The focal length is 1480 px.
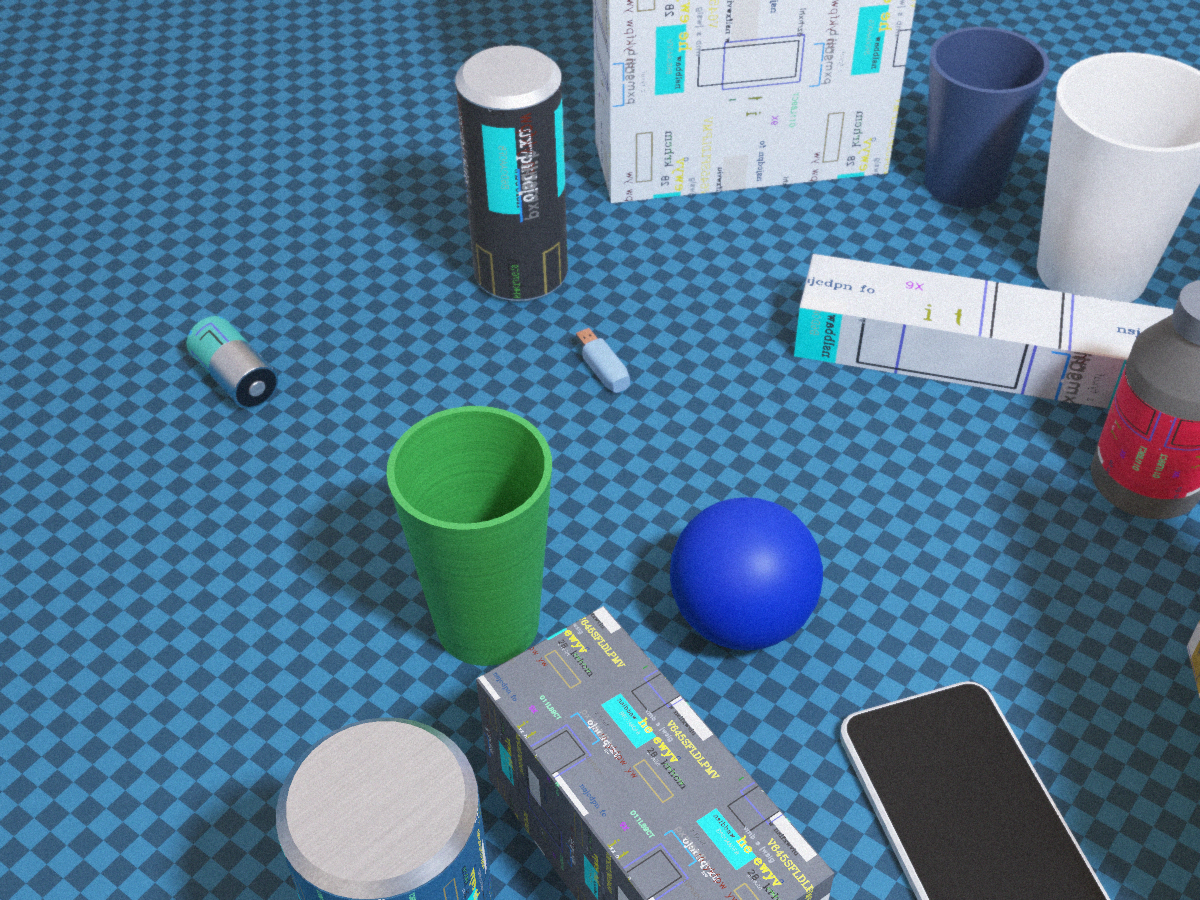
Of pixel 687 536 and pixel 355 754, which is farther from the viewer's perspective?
pixel 687 536

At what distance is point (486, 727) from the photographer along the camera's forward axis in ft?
1.93

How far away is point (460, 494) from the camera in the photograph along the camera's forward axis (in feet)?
2.13

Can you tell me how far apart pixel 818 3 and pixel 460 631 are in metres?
0.40

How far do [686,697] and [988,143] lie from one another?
0.38m

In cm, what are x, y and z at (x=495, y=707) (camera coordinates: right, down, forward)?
(-4.0, 9.7, 56.1)

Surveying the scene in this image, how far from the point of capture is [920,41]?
99.5cm

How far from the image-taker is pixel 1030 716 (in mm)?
641

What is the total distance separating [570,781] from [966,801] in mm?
176

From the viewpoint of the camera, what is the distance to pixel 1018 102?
813mm

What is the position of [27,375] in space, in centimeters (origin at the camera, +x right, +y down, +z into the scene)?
(-30.5, -4.0, 79.0)

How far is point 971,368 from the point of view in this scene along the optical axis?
767mm

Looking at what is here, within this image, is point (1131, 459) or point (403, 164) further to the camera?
point (403, 164)

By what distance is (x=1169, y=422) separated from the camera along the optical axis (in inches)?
26.31

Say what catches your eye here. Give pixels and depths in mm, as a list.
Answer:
- battery [232, 362]: 759 mm

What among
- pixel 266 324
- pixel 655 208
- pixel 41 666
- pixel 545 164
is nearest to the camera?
pixel 41 666

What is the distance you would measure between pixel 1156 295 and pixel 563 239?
33.0 cm

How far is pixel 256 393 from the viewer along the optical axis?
0.76 meters
